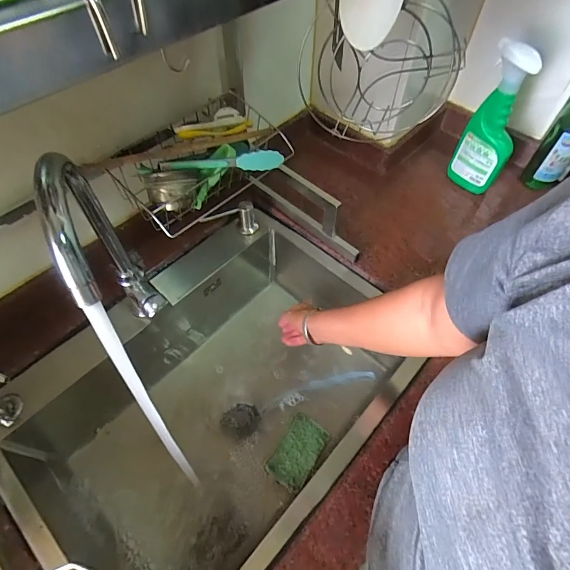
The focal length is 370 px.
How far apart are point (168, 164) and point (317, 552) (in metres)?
0.53

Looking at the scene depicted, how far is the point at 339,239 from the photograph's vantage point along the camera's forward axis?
0.68 metres

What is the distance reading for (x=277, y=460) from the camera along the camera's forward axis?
2.013ft

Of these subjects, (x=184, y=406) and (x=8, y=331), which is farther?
(x=184, y=406)

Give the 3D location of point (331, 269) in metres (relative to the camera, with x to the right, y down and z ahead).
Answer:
(0.089, -0.030, 0.705)

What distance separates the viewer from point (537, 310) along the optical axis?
197 millimetres

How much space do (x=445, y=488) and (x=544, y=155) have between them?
760 mm

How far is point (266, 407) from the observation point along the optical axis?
2.243 ft

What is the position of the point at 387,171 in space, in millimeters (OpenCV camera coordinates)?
(222, -247, 811)

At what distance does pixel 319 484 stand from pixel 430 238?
1.761 feet

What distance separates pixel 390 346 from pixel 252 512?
337mm

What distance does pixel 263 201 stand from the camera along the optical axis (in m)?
0.76

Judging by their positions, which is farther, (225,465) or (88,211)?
(225,465)

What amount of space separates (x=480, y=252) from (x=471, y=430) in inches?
6.31

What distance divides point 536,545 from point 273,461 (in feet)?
1.64

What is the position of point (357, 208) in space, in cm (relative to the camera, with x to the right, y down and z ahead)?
(15.0, -15.7, 76.8)

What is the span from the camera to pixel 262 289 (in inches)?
33.61

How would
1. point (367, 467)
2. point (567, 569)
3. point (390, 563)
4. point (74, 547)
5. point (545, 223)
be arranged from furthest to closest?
point (74, 547) > point (367, 467) > point (390, 563) > point (545, 223) > point (567, 569)

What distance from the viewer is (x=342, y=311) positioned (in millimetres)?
556

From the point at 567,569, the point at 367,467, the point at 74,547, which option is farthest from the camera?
the point at 74,547

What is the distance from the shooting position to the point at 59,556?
1.507ft

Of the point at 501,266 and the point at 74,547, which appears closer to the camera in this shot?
the point at 501,266

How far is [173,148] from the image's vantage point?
52.8 centimetres
